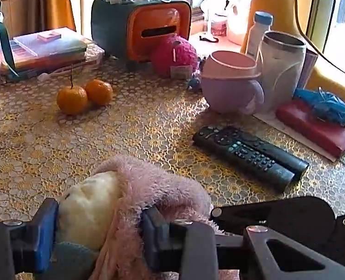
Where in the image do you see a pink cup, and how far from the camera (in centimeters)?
[231, 87], 55.1 centimeters

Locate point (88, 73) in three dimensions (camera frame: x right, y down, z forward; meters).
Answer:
(-0.171, -0.138, 0.687)

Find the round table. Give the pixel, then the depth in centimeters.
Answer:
(8, 176), 40.6 centimeters

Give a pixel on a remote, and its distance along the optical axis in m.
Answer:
[247,155], 0.488 m

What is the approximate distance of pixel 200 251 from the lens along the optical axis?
8.6 centimetres

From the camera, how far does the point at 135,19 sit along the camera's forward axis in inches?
25.52

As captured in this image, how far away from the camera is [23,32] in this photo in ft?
5.388

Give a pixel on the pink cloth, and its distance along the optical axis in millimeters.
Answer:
[160,199], 134 millimeters

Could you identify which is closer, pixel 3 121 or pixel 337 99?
pixel 3 121

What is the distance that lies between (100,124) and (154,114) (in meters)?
0.097

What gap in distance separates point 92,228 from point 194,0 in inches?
108.31

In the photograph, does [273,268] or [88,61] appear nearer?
[273,268]

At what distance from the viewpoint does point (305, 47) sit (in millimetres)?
584

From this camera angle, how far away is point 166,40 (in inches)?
27.05

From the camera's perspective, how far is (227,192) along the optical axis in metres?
0.444

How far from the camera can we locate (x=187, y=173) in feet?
1.525

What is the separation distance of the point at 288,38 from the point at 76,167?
18.22 inches

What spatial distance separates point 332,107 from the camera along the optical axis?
0.582 meters

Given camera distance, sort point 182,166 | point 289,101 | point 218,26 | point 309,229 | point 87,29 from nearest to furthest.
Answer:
point 309,229 → point 182,166 → point 289,101 → point 87,29 → point 218,26

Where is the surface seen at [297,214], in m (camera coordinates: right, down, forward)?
(0.081, 0.047, 0.208)

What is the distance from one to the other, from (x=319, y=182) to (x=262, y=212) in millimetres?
313
